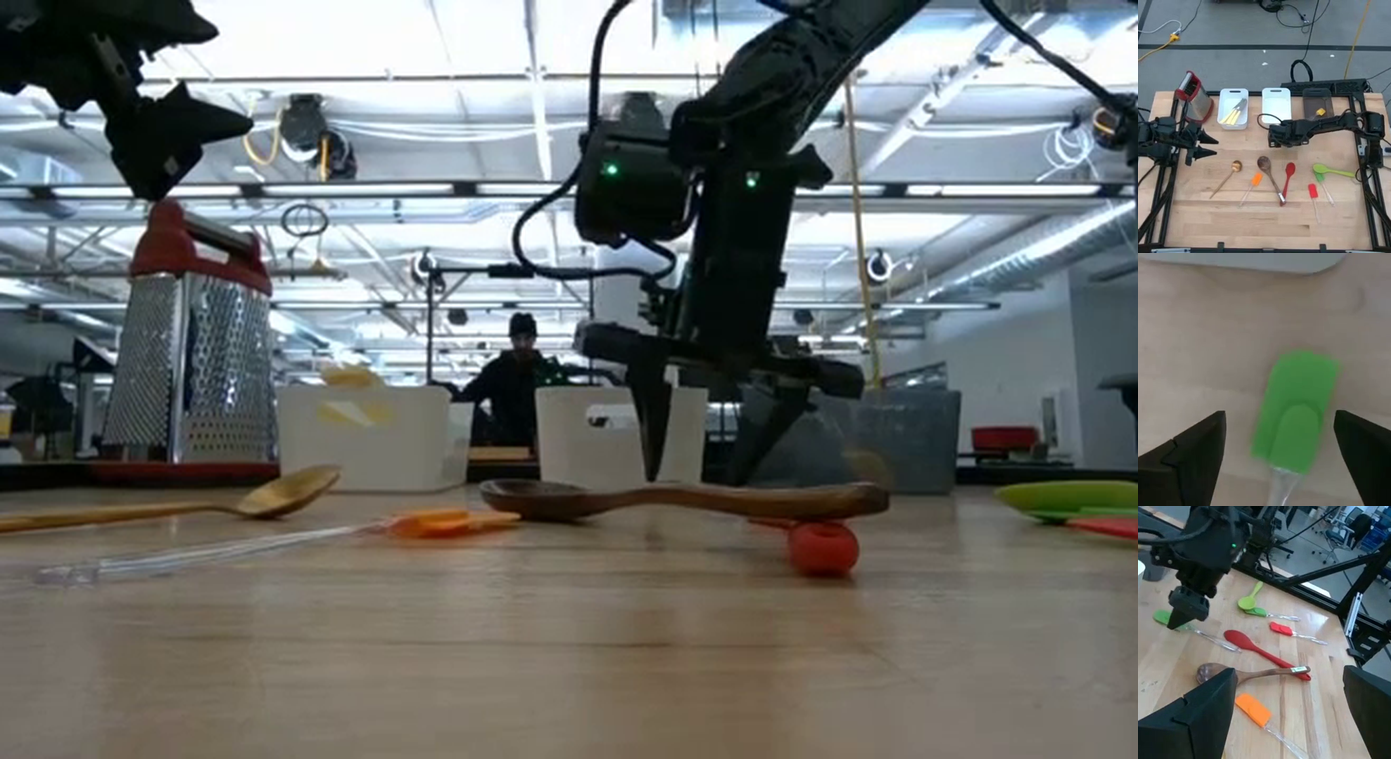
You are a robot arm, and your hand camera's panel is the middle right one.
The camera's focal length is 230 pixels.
How much lateral travel brings the tool tip in line with the green spatula at <1294, 416>? Measure in cm.
right: 1cm
What's the approach-axis offset to the green spatula at <1294, 416> from the fingertips? Measure in cm.
1cm
